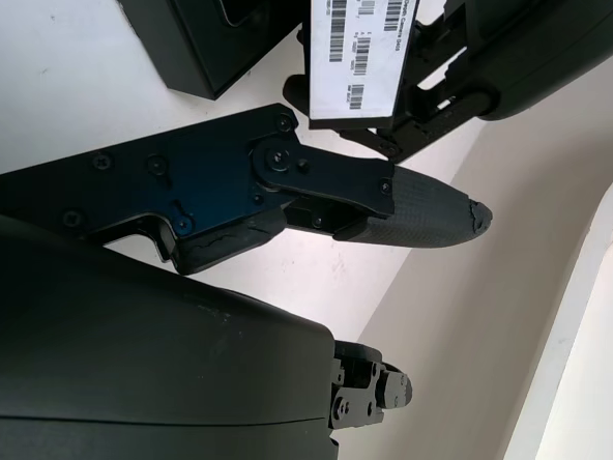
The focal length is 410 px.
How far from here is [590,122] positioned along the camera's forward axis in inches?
31.40

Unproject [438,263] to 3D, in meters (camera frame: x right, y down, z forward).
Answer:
(0.241, 0.062, 0.746)

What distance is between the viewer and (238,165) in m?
0.086

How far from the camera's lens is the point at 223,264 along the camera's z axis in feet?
1.039

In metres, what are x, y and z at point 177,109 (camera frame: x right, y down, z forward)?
(-0.073, -0.068, 0.229)

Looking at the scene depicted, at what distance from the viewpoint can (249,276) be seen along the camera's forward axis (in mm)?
352

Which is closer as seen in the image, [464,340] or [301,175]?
[301,175]

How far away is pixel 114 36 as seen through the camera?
18.7 centimetres

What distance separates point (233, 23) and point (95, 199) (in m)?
0.144

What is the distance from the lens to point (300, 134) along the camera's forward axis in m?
0.333

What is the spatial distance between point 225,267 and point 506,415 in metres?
0.546

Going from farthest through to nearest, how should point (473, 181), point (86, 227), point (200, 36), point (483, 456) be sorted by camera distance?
point (473, 181) → point (483, 456) → point (200, 36) → point (86, 227)

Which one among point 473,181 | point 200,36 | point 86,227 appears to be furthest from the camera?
point 473,181

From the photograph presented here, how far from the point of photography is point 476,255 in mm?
739

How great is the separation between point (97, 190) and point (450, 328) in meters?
0.708

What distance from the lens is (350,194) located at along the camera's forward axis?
94mm

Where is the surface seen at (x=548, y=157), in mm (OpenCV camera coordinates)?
(471, -140, 786)

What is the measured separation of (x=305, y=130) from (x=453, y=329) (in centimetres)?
50.6

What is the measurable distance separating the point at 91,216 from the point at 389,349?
688 millimetres

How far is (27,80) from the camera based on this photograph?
0.545ft

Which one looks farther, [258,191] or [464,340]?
[464,340]

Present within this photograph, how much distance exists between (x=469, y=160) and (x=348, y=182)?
2.633ft

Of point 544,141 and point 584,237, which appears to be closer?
point 584,237
